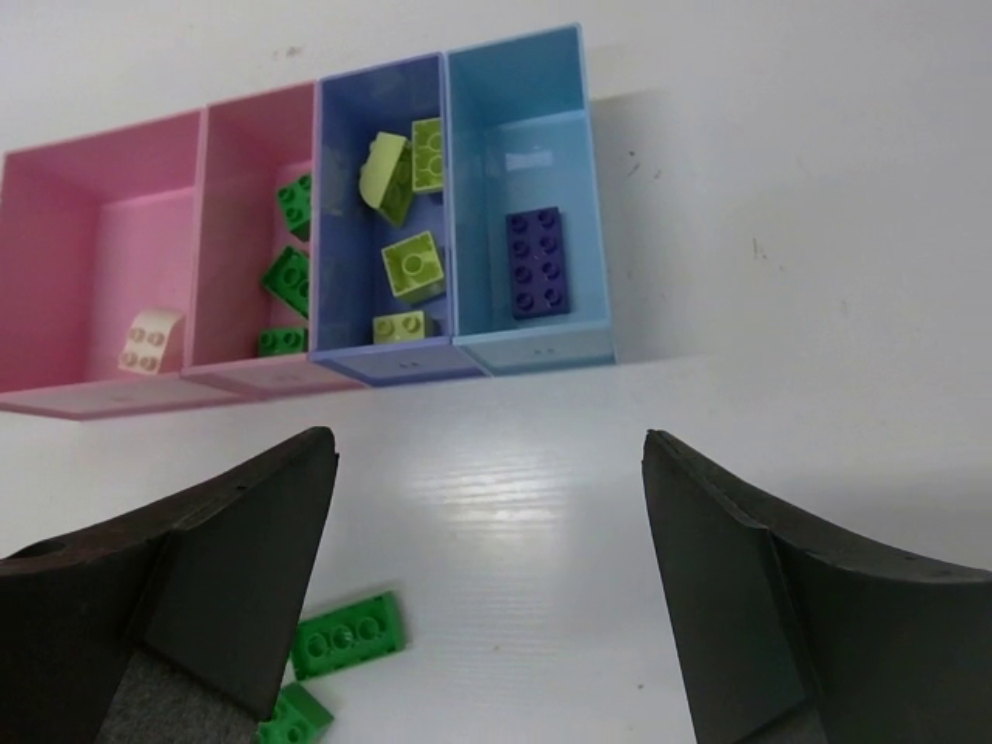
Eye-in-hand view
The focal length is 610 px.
**Question:** Horizontal direction for moving the green brick at (357, 634) to the purple brick at (538, 285)? (left/right)
**Answer:** right

**Question:** Is the purple brick at (538, 285) too wide to fit in the gripper, which opens to 2 centimeters?
**Answer:** yes

**Question:** To bring the purple brick at (538, 285) over to the green brick at (357, 634), does the robot need to move it down or up in the image?
**Answer:** down

